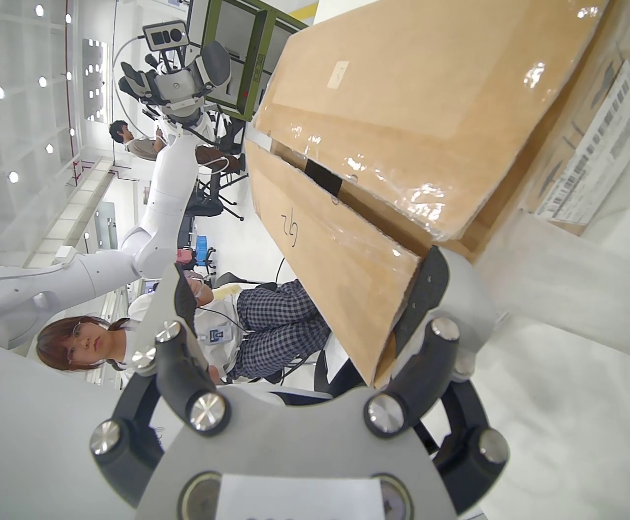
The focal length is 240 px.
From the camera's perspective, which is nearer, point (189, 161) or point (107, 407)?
point (107, 407)

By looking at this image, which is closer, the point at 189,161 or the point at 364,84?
the point at 364,84

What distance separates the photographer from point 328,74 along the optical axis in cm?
19.4

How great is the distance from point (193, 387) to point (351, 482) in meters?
0.046

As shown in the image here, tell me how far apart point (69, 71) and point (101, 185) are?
2237mm

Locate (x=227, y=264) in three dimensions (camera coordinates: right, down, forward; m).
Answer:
(-1.146, 0.192, 3.487)

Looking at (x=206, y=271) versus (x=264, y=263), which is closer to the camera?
(x=264, y=263)

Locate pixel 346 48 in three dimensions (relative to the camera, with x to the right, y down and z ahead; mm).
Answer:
(33, -161, 176)

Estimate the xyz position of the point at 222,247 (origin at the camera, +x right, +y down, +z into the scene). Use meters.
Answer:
(-1.325, -0.061, 3.788)

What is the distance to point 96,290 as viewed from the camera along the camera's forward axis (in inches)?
18.57

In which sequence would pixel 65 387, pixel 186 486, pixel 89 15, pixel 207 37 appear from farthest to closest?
pixel 89 15 > pixel 207 37 > pixel 65 387 > pixel 186 486

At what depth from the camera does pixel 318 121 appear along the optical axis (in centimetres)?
19.3

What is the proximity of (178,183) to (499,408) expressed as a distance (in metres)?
0.628

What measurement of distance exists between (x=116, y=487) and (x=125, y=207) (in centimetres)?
643.7

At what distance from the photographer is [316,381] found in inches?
35.38

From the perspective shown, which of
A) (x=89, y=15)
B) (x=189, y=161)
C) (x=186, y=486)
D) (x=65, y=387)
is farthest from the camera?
(x=89, y=15)

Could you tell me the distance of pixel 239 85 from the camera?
1532mm

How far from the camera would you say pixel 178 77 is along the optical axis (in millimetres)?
344

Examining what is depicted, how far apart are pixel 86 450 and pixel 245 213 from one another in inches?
110.68

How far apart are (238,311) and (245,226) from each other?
2016 millimetres

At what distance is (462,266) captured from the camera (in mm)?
86

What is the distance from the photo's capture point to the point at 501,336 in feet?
0.729

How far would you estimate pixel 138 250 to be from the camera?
0.529 m
